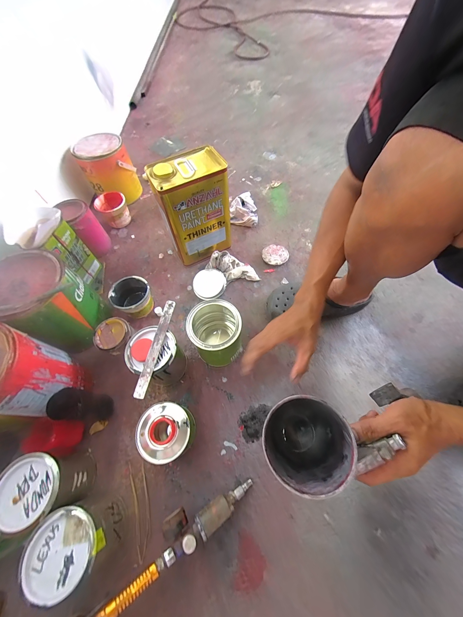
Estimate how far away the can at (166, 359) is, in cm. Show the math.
Opposite edges: (124, 356), (186, 356)
Actual span ≈ 13.6 cm
Span in pixels = 186 − 124 = 62 px
Focal length ≈ 230 px
Depth = focal length × actual span / span in pixels = 230 × 13.6 / 62 = 50.5 cm
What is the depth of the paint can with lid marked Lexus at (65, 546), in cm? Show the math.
Opposite edges: (120, 498), (24, 599)
Actual span ≈ 22.3 cm
Span in pixels = √((120 − 24)² + (599 − 498)²) = 139 px
Depth = focal length × actual span / span in pixels = 230 × 22.3 / 139 = 36.9 cm
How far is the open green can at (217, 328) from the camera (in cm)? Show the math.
Opposite edges: (216, 299), (216, 367)
Actual span ≈ 15.3 cm
Span in pixels = 367 − 299 = 68 px
Depth = focal length × actual span / span in pixels = 230 × 15.3 / 68 = 51.8 cm
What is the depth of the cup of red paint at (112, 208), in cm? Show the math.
Opposite edges: (107, 192), (119, 229)
Actual span ≈ 13.0 cm
Span in pixels = √((119 − 107)² + (229 − 192)²) = 39 px
Depth = focal length × actual span / span in pixels = 230 × 13.0 / 39 = 76.7 cm
